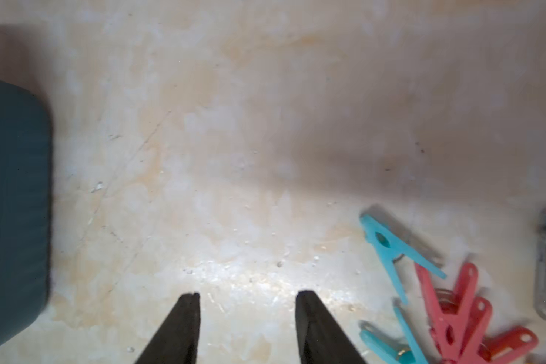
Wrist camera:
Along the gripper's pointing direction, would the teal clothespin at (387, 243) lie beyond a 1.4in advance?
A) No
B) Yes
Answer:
B) Yes
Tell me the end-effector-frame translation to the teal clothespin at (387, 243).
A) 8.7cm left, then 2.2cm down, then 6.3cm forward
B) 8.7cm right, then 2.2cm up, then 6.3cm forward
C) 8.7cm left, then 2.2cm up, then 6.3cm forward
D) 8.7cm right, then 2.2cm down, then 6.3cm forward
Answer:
D) 8.7cm right, then 2.2cm down, then 6.3cm forward
